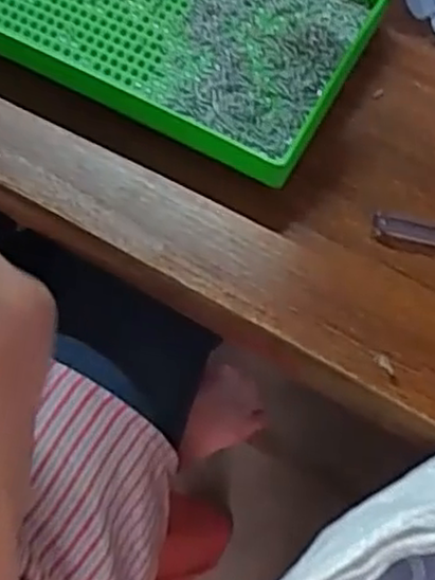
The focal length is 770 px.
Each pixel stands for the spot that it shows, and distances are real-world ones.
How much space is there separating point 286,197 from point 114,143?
0.333 ft

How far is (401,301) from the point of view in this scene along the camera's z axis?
403mm

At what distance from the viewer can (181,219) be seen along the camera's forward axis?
424 mm

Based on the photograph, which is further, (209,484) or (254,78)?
(209,484)

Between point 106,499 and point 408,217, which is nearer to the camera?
point 408,217

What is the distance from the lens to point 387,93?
1.461 feet

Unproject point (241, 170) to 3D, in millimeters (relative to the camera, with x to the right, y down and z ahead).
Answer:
(13, -65, 417)

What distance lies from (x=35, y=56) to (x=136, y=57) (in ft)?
0.184

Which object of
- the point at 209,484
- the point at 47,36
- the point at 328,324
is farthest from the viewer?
the point at 209,484

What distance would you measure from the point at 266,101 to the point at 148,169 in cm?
7.7

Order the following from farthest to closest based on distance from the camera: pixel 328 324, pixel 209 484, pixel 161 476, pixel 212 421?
pixel 209 484 > pixel 212 421 > pixel 161 476 > pixel 328 324

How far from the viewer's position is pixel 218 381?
89.2cm

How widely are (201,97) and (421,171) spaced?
0.436 feet

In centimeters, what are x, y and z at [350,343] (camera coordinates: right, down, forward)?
(6.9, 2.7, 39.9)

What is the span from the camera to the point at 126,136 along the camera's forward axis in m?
0.436

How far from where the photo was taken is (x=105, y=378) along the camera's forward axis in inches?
19.55

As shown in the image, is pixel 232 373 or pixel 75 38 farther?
pixel 232 373

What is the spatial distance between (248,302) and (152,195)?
0.080 metres

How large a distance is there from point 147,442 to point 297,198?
188 mm

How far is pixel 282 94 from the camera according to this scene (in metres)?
0.431

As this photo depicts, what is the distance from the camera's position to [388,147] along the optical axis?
0.439 metres

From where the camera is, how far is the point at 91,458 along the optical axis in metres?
0.487

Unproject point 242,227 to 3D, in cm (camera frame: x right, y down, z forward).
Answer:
(1.4, -3.5, 42.2)
